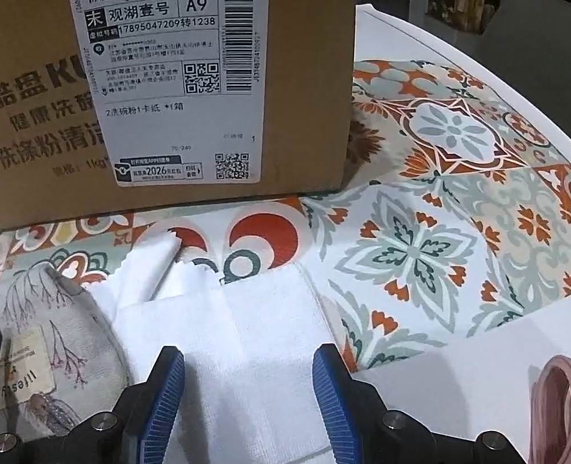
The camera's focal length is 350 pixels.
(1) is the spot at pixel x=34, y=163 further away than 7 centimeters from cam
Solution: yes
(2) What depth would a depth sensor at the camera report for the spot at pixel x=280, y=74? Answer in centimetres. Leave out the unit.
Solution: 13.1
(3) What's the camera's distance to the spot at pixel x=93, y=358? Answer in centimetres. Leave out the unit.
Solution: 10.6
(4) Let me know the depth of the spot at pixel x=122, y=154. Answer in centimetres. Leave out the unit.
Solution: 15.0
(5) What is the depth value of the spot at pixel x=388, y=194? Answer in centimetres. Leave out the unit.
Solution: 18.7
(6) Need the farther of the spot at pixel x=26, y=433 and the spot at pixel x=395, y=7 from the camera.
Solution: spot at pixel x=395, y=7
